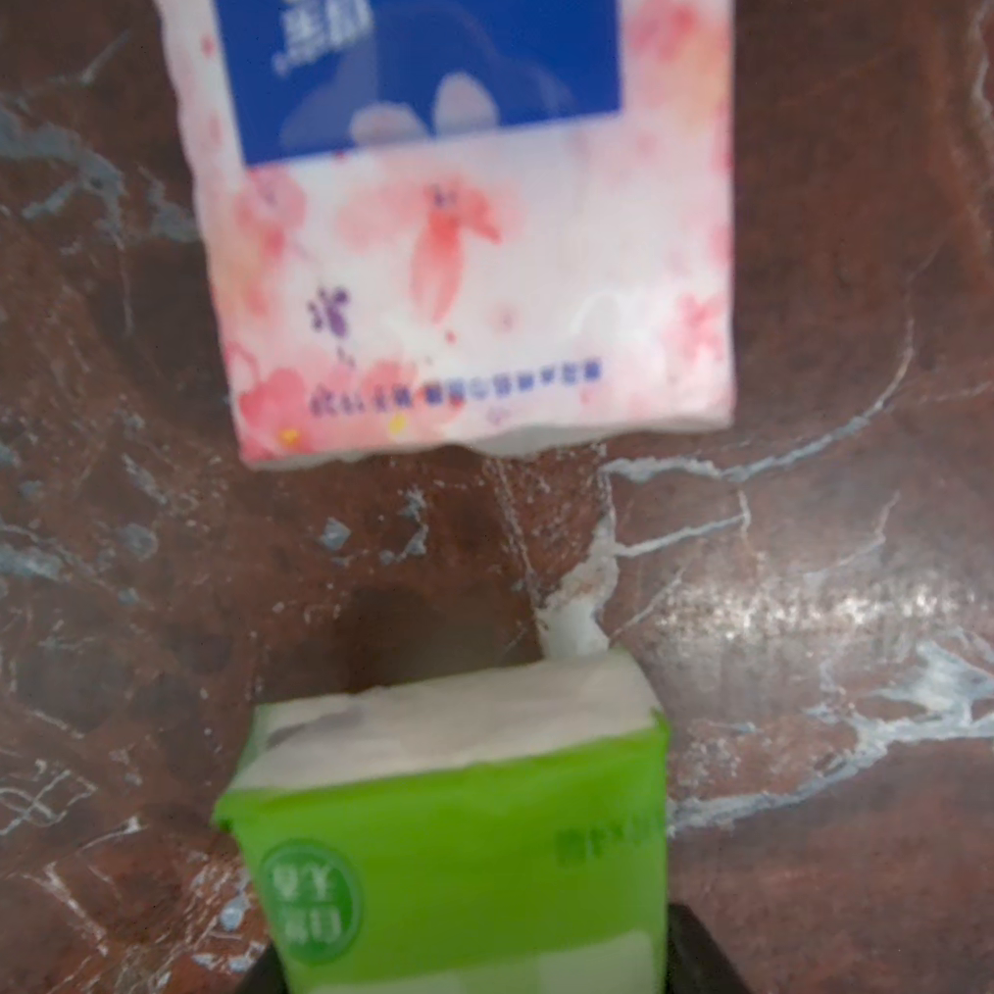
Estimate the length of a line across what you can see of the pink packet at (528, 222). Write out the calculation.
Real span ≈ 4.8 cm
Edges: (199, 224), (731, 221)
Span in the image = √((731 − 199)² + (224 − 221)²) = 532 px
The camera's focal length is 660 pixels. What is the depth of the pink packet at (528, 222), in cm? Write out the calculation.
Depth = focal length × real span ÷ span in the image = 660 × 4.8 ÷ 532 = 6.0 cm
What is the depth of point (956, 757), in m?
0.108
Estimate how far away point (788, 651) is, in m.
0.103
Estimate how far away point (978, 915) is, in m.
0.118
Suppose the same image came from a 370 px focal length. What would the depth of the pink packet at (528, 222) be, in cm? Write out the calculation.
Depth = focal length × real span ÷ span in the image = 370 × 4.8 ÷ 532 = 3.3 cm
